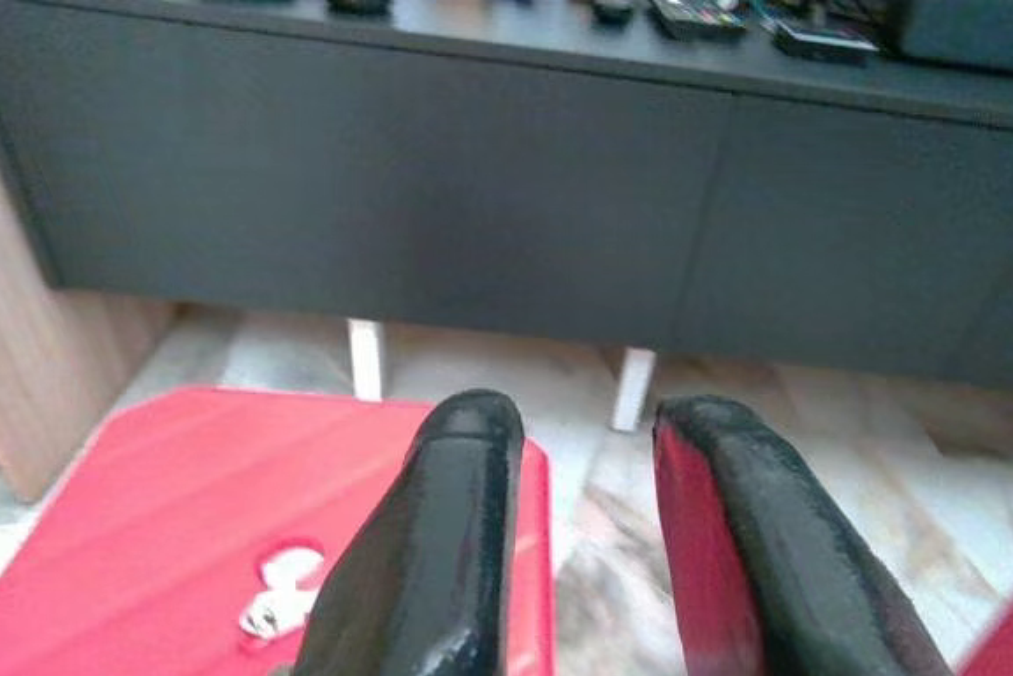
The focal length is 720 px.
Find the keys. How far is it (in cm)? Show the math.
Location: (268, 618)
Edges: (264, 639), (303, 547)
Size in the image = sqrt((303 - 264)^2 + (639 - 547)^2) = 100 px
True size ≈ 5.0 cm
Distance from the camera = focal length * true size / size in the image = 720 * 5.0 / 100 = 36.0 cm
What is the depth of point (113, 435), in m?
0.408
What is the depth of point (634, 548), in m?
0.946
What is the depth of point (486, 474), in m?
0.070
